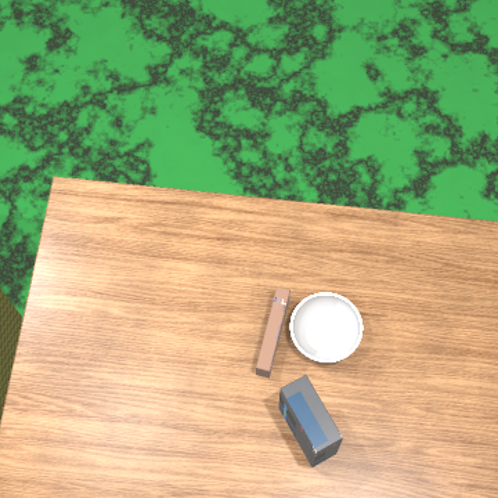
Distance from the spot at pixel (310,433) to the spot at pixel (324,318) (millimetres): 185
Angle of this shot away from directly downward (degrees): 22
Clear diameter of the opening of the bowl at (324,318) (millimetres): 78
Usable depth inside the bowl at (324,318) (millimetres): 27
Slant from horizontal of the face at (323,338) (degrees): 0
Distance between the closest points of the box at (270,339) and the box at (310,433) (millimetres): 36
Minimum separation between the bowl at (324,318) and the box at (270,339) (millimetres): 9
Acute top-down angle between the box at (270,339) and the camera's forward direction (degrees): 16
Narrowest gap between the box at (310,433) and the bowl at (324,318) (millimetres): 36
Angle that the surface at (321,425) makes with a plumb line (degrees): 90
